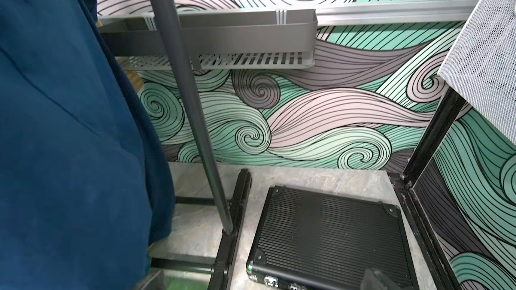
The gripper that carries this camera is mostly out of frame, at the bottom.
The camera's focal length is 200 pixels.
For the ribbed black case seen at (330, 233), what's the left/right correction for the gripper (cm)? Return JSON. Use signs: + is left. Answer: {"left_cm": -14.4}
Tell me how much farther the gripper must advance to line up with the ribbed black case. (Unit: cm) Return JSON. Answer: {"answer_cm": 25.1}
